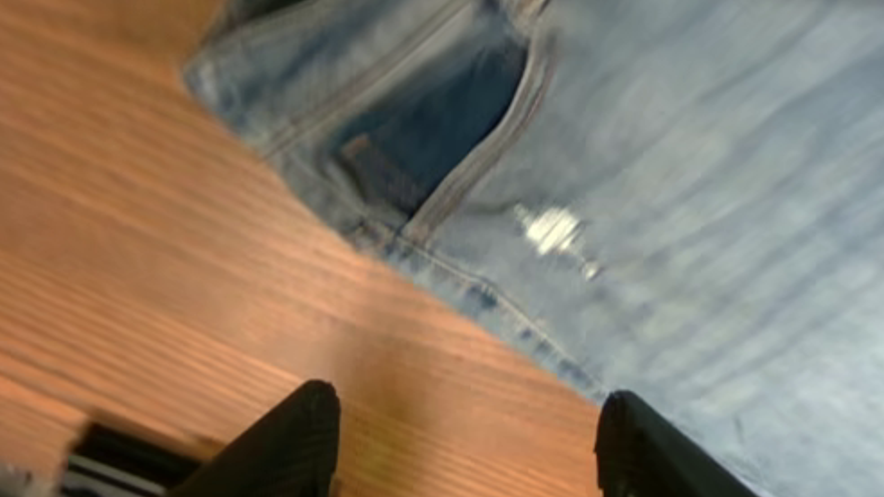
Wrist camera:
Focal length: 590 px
(1) Under 6 cm from my fingertips to the jeans near 653,103?
A. Yes
B. No
Solution: B.
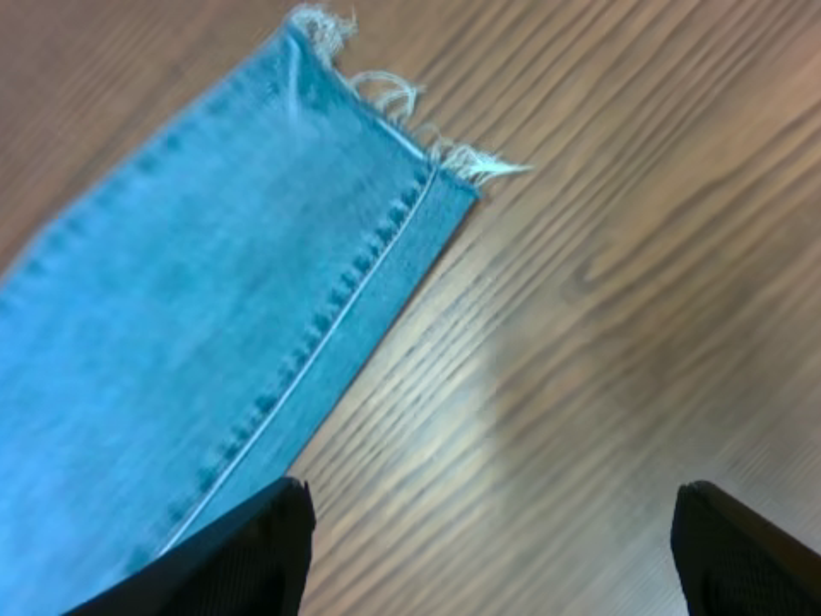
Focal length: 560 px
(2) Under 11 cm from my fingertips to the jeans near 163,348?
A. No
B. Yes
Solution: A.
